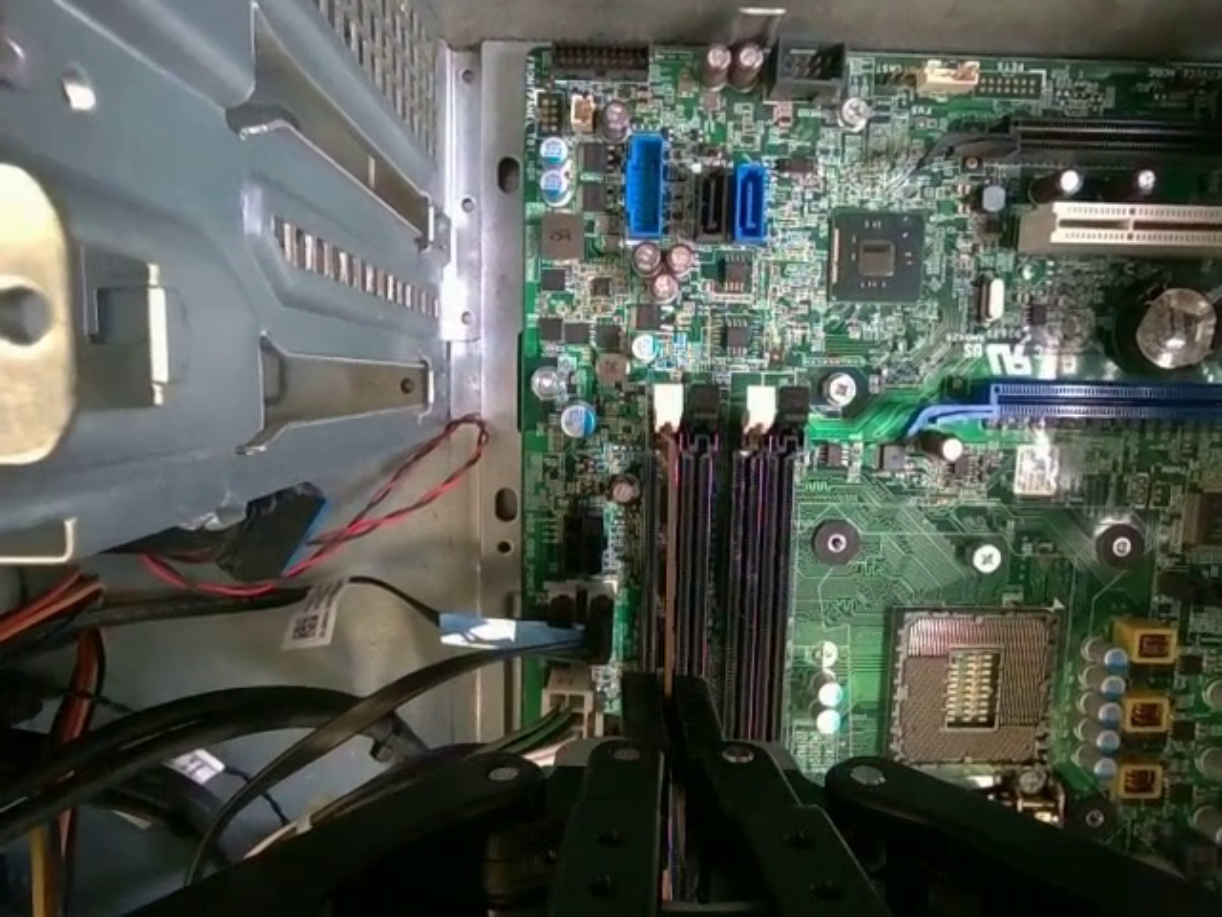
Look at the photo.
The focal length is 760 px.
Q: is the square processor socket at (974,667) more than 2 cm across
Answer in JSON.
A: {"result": true}
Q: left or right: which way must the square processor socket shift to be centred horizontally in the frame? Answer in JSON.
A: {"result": "left"}
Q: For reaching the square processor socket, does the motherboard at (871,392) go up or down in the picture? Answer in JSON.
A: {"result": "down"}
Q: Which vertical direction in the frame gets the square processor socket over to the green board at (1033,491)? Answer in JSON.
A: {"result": "up"}
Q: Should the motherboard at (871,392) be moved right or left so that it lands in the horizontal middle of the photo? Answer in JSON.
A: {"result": "left"}
